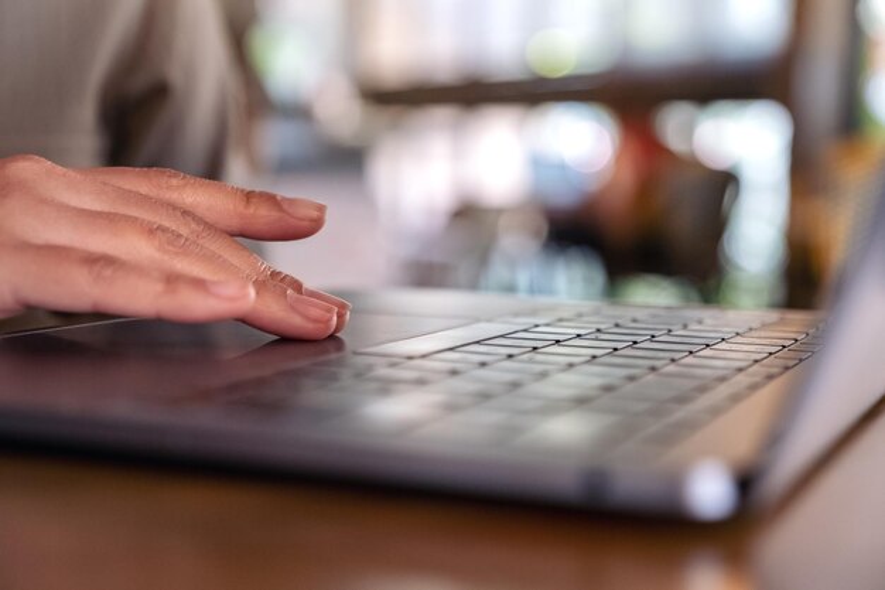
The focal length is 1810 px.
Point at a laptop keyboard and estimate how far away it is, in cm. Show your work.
Location: (547, 378)
Opposite edges: (217, 399), (819, 348)
Span in the image = √((819 − 217)² + (399 − 348)²) = 604 px
Real span ≈ 14.0 cm
Distance = focal length × real span / span in the image = 1810 × 14.0 / 604 = 42.0 cm
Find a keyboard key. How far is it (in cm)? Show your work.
Location: (443, 340)
Opposite edges: (356, 353), (530, 326)
Span in the image = √((530 − 356)² + (353 − 326)²) = 176 px
Real span ≈ 4.7 cm
Distance = focal length × real span / span in the image = 1810 × 4.7 / 176 = 48.3 cm
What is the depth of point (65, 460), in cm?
40.0
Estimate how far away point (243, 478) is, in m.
0.384
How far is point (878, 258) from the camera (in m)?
0.384
